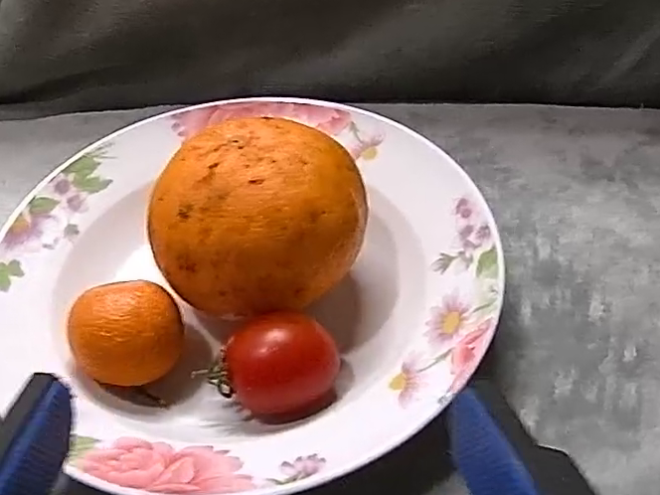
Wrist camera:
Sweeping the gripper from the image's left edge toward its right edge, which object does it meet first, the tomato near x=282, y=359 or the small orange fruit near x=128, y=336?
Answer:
the small orange fruit
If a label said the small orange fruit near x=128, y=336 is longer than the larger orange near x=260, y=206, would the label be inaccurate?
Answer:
yes
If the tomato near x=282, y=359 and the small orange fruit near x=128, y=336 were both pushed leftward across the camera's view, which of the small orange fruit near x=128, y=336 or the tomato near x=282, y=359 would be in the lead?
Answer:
the small orange fruit
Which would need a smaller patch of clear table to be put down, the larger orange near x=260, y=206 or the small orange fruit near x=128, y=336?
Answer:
the small orange fruit
